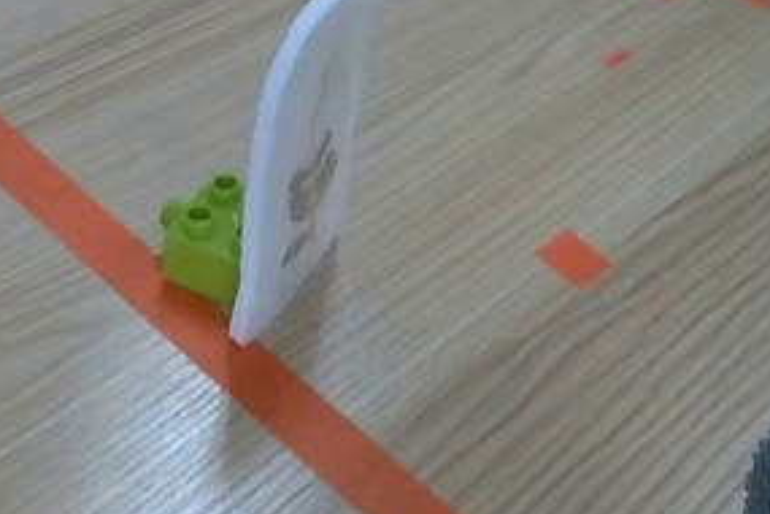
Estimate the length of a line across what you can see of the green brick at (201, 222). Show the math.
True span ≈ 3.4 cm
Endpoints: (198, 292), (203, 184)
Span in the image = √((203 − 198)² + (292 − 184)²) = 108 px
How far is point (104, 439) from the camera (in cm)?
28.3
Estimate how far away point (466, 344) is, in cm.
31.5
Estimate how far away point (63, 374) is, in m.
0.294
